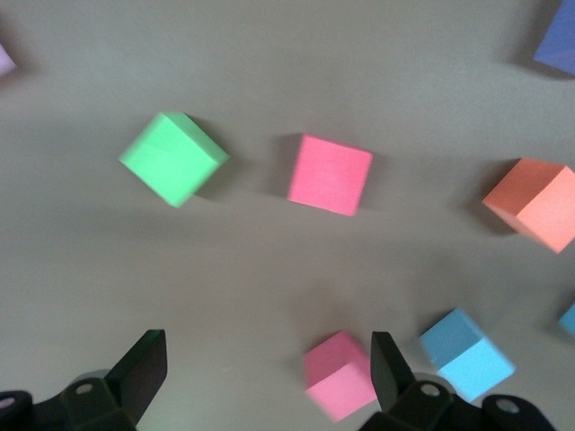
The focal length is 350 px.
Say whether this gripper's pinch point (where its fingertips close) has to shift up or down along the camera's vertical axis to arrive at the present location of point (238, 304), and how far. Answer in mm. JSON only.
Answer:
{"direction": "down", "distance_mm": 42}

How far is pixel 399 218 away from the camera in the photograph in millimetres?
387

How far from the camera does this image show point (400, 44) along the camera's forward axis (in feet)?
1.095

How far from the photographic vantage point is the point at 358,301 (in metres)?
0.420

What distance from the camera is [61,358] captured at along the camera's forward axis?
451 millimetres

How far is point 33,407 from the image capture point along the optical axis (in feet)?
0.336

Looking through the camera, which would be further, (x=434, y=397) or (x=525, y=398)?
(x=525, y=398)

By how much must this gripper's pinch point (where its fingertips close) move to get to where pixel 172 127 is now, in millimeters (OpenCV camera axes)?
(-93, -143, 138)

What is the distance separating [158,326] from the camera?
17.10 inches

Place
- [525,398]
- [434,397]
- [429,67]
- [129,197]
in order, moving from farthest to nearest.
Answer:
[525,398] → [129,197] → [429,67] → [434,397]

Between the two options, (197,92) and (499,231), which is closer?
(197,92)

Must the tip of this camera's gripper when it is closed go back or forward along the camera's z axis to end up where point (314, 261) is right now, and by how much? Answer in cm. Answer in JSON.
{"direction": "forward", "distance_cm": 24.0}

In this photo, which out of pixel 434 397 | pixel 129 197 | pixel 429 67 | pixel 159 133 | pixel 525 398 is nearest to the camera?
pixel 434 397

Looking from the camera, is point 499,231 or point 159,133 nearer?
point 159,133

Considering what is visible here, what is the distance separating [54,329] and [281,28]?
0.447 meters

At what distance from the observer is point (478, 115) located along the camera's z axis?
0.352 meters

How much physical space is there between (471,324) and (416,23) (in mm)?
321

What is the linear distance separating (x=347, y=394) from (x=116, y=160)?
36.2cm

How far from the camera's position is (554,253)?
0.397 meters

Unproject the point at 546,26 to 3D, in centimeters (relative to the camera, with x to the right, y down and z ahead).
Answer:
(24.3, -18.3, 32.8)

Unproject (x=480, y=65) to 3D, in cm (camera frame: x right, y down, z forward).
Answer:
(18.6, -15.1, 33.8)

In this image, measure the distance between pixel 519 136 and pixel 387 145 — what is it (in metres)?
0.137

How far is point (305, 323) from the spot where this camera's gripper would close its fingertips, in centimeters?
27.6

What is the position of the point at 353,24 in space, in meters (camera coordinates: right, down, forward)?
(0.060, -0.185, 0.329)

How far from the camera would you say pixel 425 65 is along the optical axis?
0.339 meters

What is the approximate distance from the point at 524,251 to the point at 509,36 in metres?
0.230

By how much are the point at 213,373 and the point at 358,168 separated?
33.0 cm
